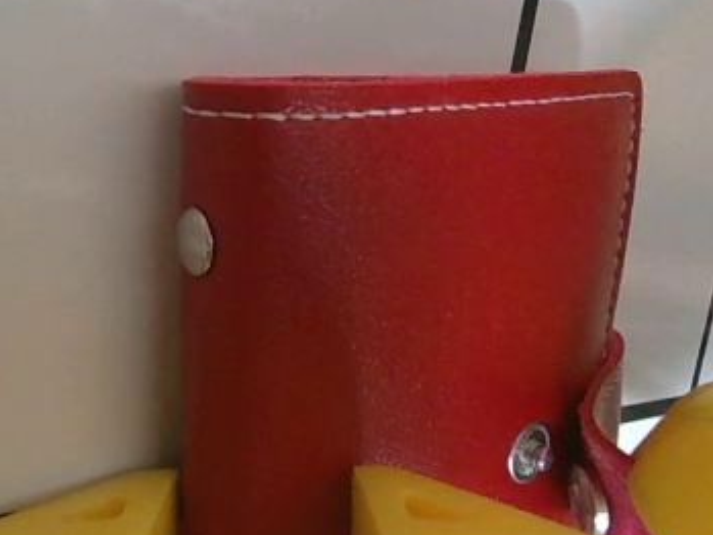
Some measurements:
I want to know how far the card holder located at <411, 262> is from the spot at pixel <17, 33>. No need to be exact.
About 5 cm
Along the viewing direction, how far away is the card holder located at <411, 262>? No need to be exact.
About 9 cm
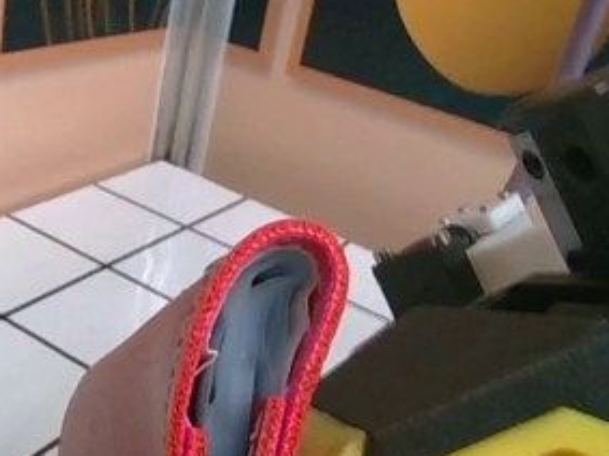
I want to know how far the spot at pixel <517, 390> is from the card holder located at <255, 351>. No need to be exact.
About 4 cm
Along the viewing direction, how far away is the spot at pixel <459, 343>? No need to be exact.
About 13 cm
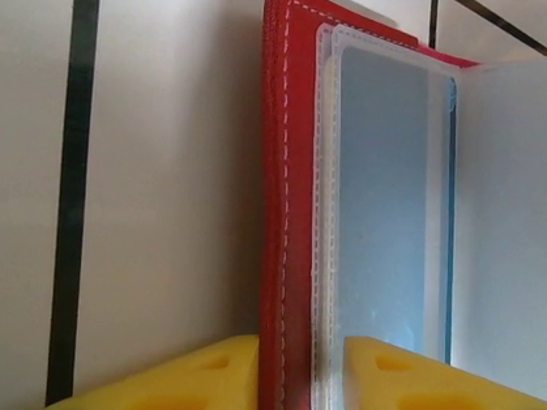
I want to know how far the spot at pixel <193, 278> is from the spot at pixel <123, 26>. No need to be exact.
About 4 cm
Along the viewing direction, how far away is the card holder located at <290, 182>? No need to be exact.
About 9 cm
